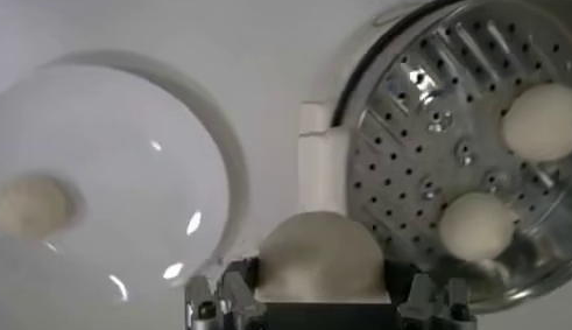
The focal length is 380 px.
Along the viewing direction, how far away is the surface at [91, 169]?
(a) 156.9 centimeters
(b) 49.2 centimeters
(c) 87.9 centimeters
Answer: (b) 49.2 centimeters
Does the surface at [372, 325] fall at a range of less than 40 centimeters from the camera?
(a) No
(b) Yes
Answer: (b) Yes
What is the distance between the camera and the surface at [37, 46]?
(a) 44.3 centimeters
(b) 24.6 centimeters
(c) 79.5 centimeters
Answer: (a) 44.3 centimeters
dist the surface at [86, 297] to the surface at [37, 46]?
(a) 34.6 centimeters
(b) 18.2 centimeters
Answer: (a) 34.6 centimeters
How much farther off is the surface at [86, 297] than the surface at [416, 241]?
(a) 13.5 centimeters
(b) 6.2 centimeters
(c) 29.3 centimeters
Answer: (a) 13.5 centimeters
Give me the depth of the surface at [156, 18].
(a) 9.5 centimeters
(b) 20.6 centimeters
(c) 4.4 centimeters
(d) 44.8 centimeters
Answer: (d) 44.8 centimeters
